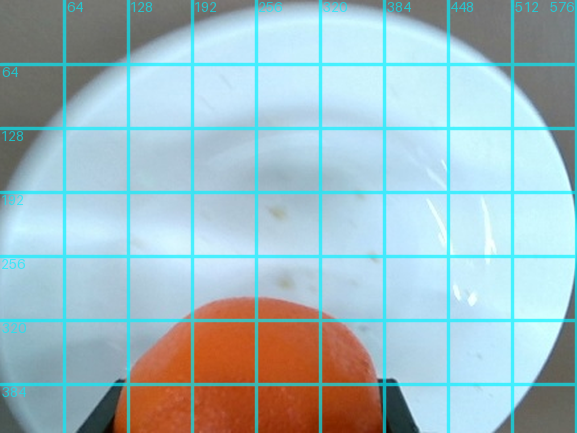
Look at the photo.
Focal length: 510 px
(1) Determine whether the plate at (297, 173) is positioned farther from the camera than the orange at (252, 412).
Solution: Yes.
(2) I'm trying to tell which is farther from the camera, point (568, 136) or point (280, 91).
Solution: Point (568, 136).
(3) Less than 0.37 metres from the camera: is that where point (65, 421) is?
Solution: Yes.
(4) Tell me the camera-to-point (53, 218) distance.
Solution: Approx. 0.179 metres.
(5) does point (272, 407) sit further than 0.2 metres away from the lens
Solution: No.
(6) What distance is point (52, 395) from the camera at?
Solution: Approx. 0.198 metres.
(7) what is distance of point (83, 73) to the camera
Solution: Approx. 0.180 metres.
